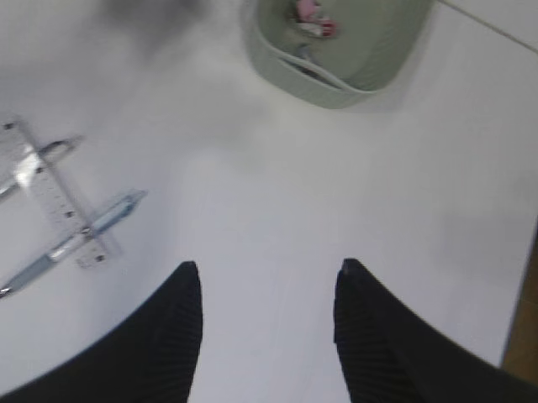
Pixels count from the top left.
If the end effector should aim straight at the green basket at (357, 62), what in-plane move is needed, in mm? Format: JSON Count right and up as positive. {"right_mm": 112, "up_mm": 5}
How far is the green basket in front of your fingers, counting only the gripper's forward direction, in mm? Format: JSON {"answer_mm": 388}
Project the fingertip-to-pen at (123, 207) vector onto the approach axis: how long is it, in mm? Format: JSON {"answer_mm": 253}
